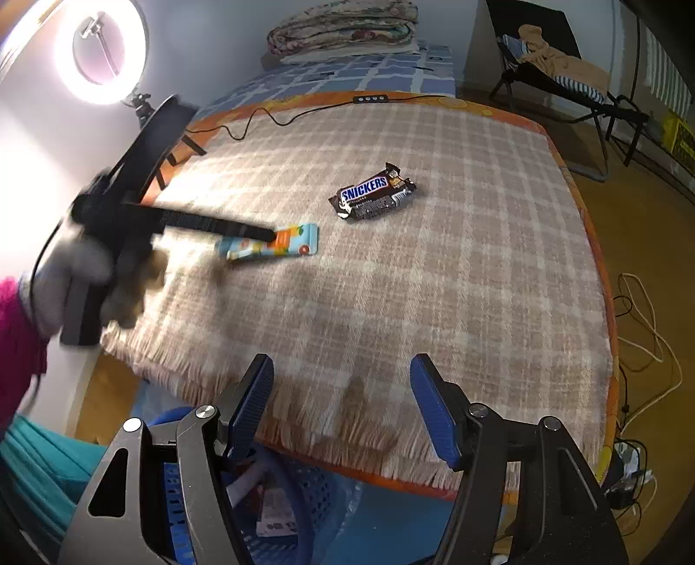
Q: The plaid blanket near (435, 281) — depth? Answer in cm. Return JSON.
A: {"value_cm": 21.4}
Q: Pixel (193, 284) — depth? Answer in cm. Return JSON.
A: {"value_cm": 25.8}
Q: The blue plastic basket near (304, 490) — depth? Answer in cm. Return JSON.
A: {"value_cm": 23.4}
Q: Pixel (283, 317) — depth? Answer in cm. Return JSON.
A: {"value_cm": 22.1}
Q: Pixel (500, 93) — depth? Answer in cm. Return JSON.
A: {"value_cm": 99.4}
